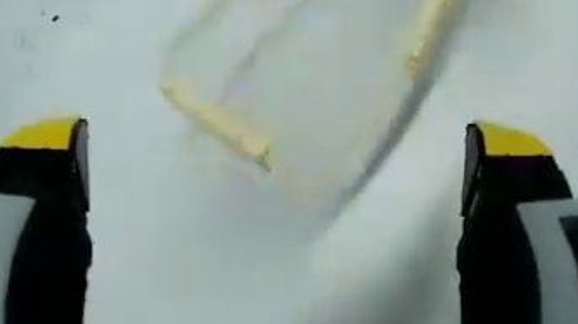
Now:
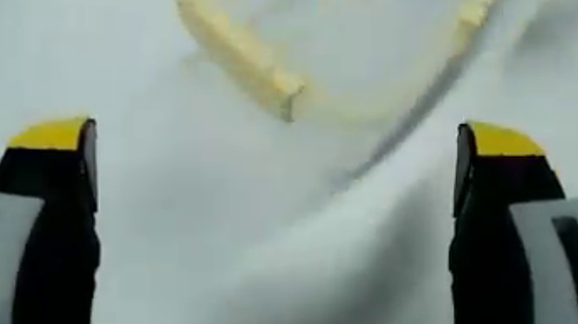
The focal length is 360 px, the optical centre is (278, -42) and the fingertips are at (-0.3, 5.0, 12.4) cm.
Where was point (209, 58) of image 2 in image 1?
[199, 131]
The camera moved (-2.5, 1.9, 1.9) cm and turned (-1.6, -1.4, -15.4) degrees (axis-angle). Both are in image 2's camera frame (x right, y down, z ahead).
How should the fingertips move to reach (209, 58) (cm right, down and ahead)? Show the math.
Same point in image 1: (199, 131)
Lens distortion: too large to triangulate
Depth by eye ≈ 19.6 cm
Right of the camera ≈ -3.9 cm
Down from the camera ≈ 5.7 cm
Offset = (right, down, depth) − fingertips = (-3.9, 5.7, 19.6) − (-0.3, 5.0, 12.4) = (-3.6, 0.7, 7.2) cm
Between the fingers? no
